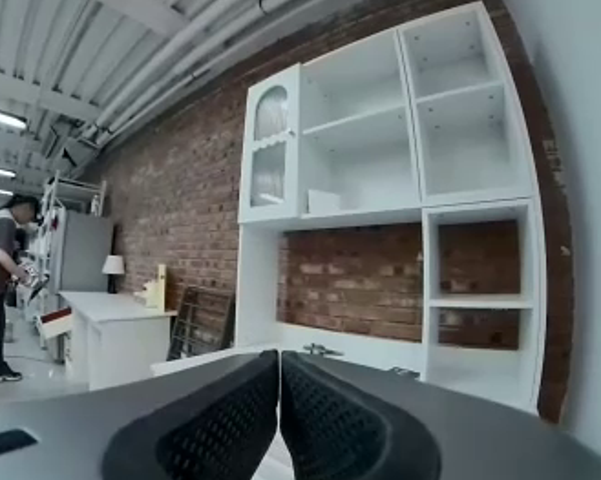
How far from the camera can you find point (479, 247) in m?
0.89

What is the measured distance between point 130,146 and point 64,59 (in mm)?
1177

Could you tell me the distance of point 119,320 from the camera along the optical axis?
142.0cm

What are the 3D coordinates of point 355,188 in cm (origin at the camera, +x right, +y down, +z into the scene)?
(22.4, -20.6, 109.7)

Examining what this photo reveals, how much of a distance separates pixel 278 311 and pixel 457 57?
1.35 m

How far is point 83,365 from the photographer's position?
1.71 m

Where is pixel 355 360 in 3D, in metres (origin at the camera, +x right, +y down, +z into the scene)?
(0.211, 0.461, 1.009)

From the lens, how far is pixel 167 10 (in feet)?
4.80

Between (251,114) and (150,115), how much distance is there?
200.7 centimetres

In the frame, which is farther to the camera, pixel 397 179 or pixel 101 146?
pixel 101 146

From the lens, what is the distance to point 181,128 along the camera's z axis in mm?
2078

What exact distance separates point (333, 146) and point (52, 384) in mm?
2723

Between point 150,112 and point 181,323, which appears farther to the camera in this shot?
point 150,112

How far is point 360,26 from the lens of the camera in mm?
1225

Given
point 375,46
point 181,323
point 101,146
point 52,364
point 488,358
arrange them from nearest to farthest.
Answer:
point 488,358 → point 375,46 → point 181,323 → point 52,364 → point 101,146

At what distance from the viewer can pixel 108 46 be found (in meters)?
1.79

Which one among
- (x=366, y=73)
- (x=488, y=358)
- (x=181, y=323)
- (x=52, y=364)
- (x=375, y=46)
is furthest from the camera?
(x=52, y=364)

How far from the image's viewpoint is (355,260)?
1148mm

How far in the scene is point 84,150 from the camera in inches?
121.91

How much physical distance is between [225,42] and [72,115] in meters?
2.37

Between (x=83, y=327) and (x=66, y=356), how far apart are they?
0.57 m

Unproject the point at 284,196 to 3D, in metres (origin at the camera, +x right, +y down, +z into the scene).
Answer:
(-0.058, -0.157, 0.975)

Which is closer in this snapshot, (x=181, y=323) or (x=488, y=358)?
(x=488, y=358)
